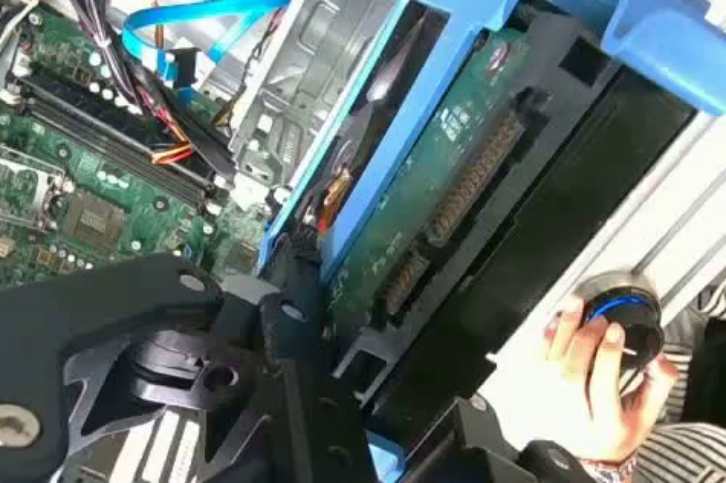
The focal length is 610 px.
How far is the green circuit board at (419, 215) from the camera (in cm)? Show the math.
Actual size: about 6.3 cm
Edge pixels: (344, 336), (526, 45)
Size in the image = sqrt((526 - 344)^2 + (336 - 45)^2) = 343 px
Distance from the camera = focal length * actual size / size in the image = 610 * 6.3 / 343 = 11.2 cm
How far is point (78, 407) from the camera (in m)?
0.09
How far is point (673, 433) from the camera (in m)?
0.76
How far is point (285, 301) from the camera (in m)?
0.12
